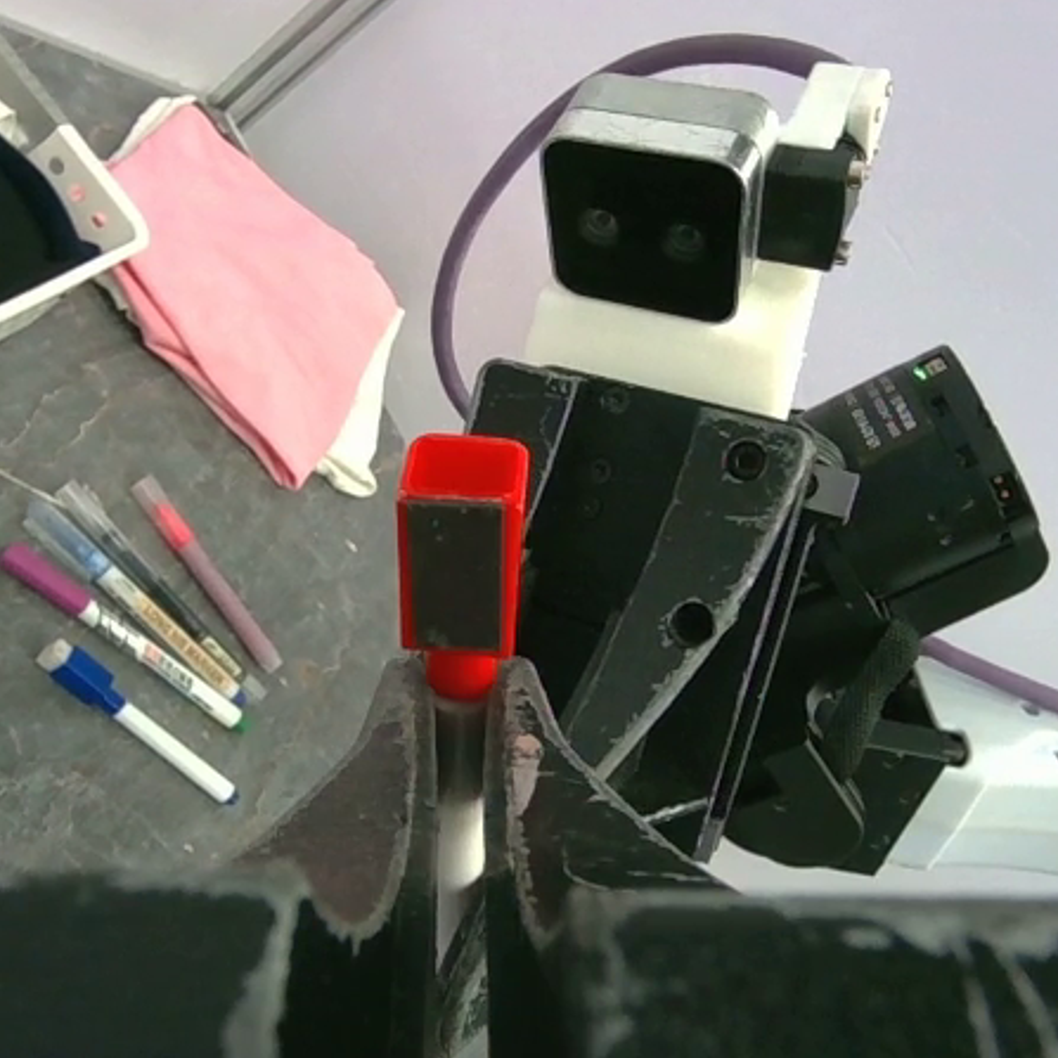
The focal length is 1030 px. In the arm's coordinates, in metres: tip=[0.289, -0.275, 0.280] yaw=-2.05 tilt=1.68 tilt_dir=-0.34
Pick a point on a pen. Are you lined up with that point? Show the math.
Pen: at (69, 663)
Where the gripper would land if it went straight down: left of the image
Error right in the image ≈ 0.048 m
Error up in the image ≈ 0.193 m
Image right, in the arm's axes = (cos(yaw), sin(yaw)) = (cos(-2.05), sin(-2.05)) = (-0.461, -0.887)
Image up, in the arm's axes = (-sin(yaw), cos(yaw)) = (0.887, -0.461)
Move = error right × image right + error up × image up = 0.048 × (-0.461, -0.887) + 0.193 × (0.887, -0.461) = (0.149, -0.132) m
New position = tip + move = (0.289, -0.275) + (0.149, -0.132) = (0.438, -0.407) m
Length of the move = √(0.149² + (-0.132)²) = 0.199 m
Lined up (within 0.02 m)? 0.199 ≥ 0.02, so no
